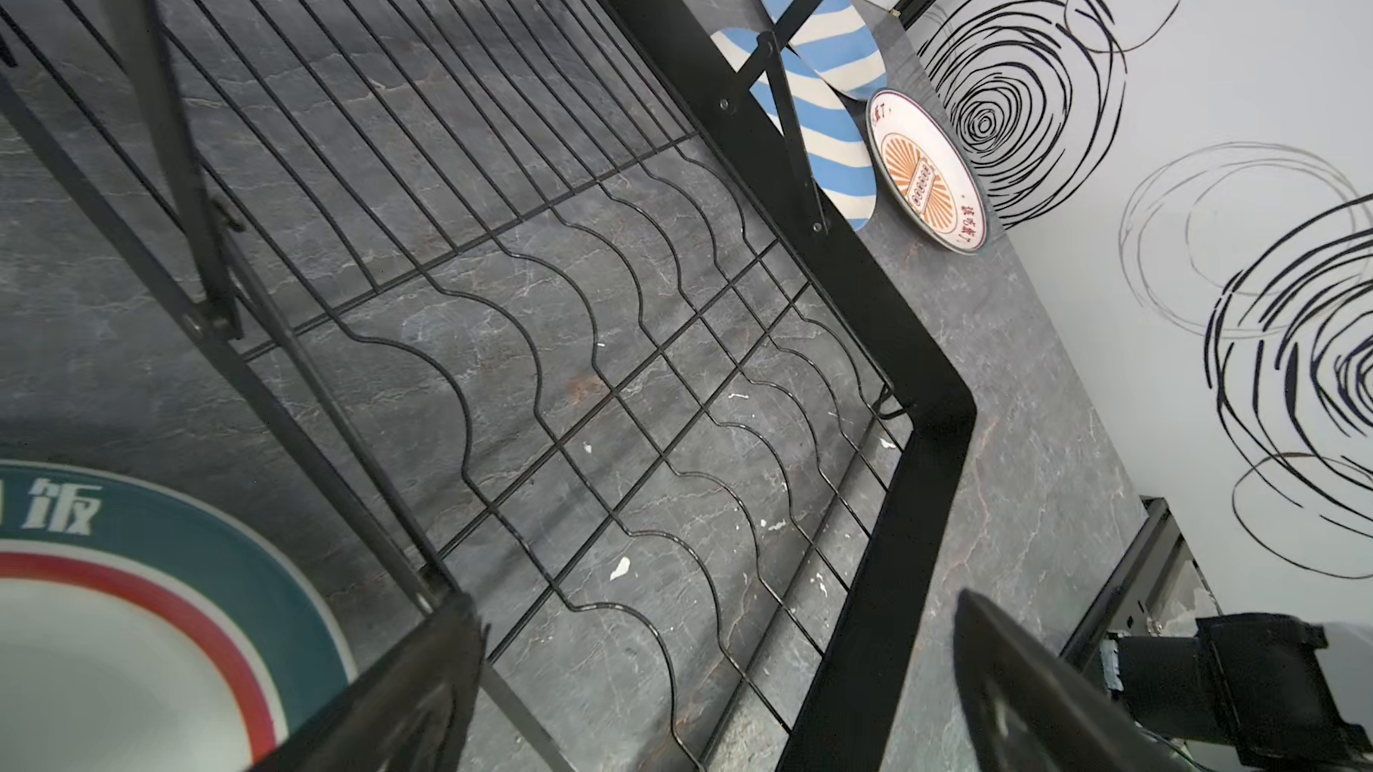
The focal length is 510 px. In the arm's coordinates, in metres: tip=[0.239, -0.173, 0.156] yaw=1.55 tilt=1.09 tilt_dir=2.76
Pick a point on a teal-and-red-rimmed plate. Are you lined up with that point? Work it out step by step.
Teal-and-red-rimmed plate: pixel (174, 647)
Spot straight below the gripper: (518, 618)
Gap right in the image ≈ -0.097 m
Gap up in the image ≈ -0.008 m
Image right, in the arm's axes = (cos(yaw), sin(yaw)) = (cos(1.55), sin(1.55)) = (0.021, 1.000)
Image up, in the arm's axes = (-sin(yaw), cos(yaw)) = (-1.000, 0.021)
Move = gap right × image right + gap up × image up = -0.097 × (0.021, 1.000) + (-0.008) × (-1.000, 0.021) = (0.006, -0.097) m
New position = tip + move = (0.239, -0.173) + (0.006, -0.097) = (0.245, -0.270) m
Distance to move = √(0.006² + (-0.097)²) = 0.097 m
Lined up (within 0.02 m)? 0.097 ≥ 0.02, so no
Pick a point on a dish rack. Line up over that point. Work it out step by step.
Dish rack: pixel (380, 100)
Spot straight below the gripper: (518, 618)
Gap right in the image ≈ -0.105 m
Gap up in the image ≈ 0.204 m
Image right, in the arm's axes = (cos(yaw), sin(yaw)) = (cos(1.55), sin(1.55)) = (0.021, 1.000)
Image up, in the arm's axes = (-sin(yaw), cos(yaw)) = (-1.000, 0.021)
Move = gap right × image right + gap up × image up = -0.105 × (0.021, 1.000) + 0.204 × (-1.000, 0.021) = (-0.206, -0.101) m
New position = tip + move = (0.239, -0.173) + (-0.206, -0.101) = (0.033, -0.274) m
Distance to move = √((-0.206)² + (-0.101)²) = 0.229 m
Lined up before moving (within 0.02 m)? 0.229 ≥ 0.02, so no
